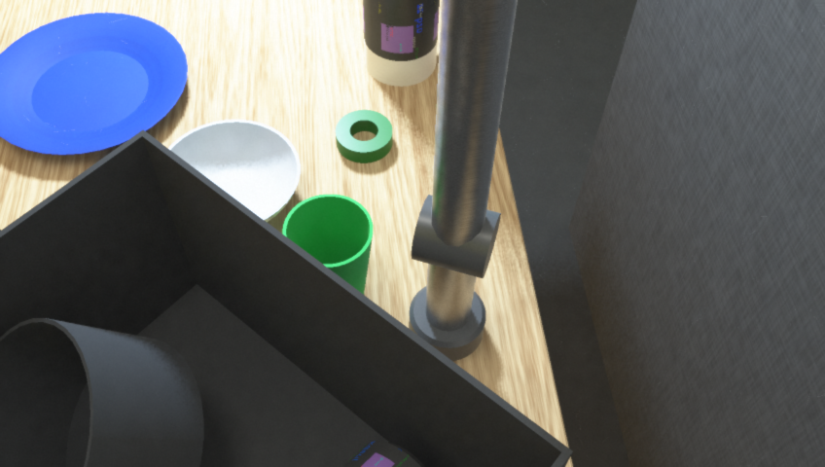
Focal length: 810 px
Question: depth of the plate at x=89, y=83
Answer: 0.965 meters.

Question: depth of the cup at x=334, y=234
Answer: 0.774 meters.

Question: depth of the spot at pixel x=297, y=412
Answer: 0.733 meters.

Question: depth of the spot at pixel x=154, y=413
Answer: 0.566 meters.

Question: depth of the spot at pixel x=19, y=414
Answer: 0.650 meters.

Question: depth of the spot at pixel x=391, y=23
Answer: 0.902 meters.

